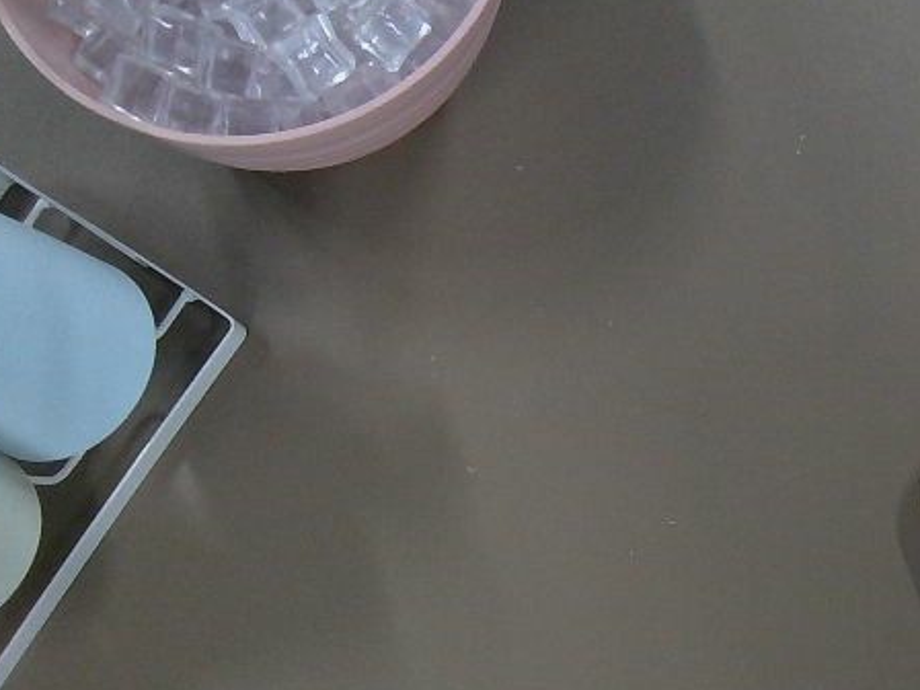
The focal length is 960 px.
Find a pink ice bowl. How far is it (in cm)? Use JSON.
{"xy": [247, 56], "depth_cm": 36.3}
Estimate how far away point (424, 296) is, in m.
0.42
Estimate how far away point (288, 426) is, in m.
0.42
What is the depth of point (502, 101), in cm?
43.2
